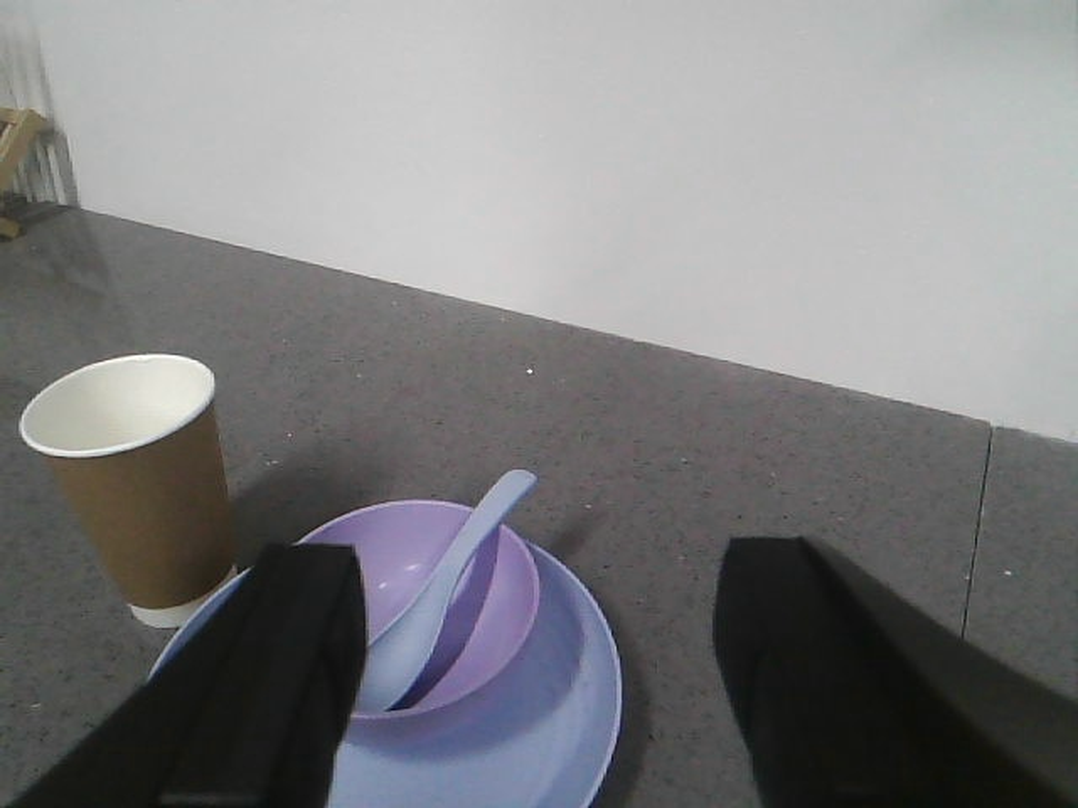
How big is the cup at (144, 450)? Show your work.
Actual span ≈ 13.8 cm
Opposite edges: (92, 366), (226, 580)
Span in pixels = sqrt((226 - 92)^2 + (580 - 366)^2) = 252 px
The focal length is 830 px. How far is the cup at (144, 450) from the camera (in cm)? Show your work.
Depth = focal length * actual span / span in pixels = 830 * 13.8 / 252 = 45.5 cm
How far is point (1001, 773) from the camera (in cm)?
6.5
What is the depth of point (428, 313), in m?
0.771
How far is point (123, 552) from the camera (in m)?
0.428
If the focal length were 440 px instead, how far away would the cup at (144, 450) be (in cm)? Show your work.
Depth = focal length * actual span / span in pixels = 440 * 13.8 / 252 = 24.1 cm
